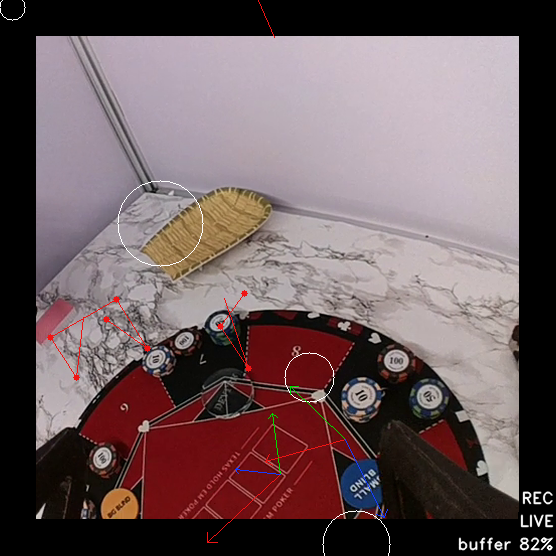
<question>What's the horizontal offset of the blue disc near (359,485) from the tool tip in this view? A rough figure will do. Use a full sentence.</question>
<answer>Measured sideways from the fingers, the position of the blue disc near (359,485) is 0.12 m to the right.</answer>
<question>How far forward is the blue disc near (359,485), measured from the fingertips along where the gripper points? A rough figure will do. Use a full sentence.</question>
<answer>The remaining forward travel before the fingers are even with the blue disc near (359,485) is 0.09 m.</answer>
